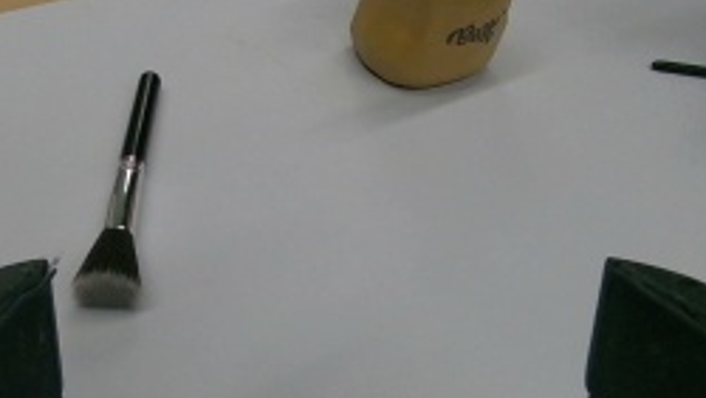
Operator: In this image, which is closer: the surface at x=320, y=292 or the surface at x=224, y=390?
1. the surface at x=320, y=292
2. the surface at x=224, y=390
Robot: 2
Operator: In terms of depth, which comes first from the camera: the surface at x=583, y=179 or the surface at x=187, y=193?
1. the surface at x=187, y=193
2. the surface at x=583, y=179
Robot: 1
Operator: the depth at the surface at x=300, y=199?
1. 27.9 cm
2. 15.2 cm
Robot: 1
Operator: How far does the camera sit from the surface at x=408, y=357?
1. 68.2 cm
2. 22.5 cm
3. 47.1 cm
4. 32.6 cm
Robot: 2
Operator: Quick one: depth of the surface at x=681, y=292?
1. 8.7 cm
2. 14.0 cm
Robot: 1
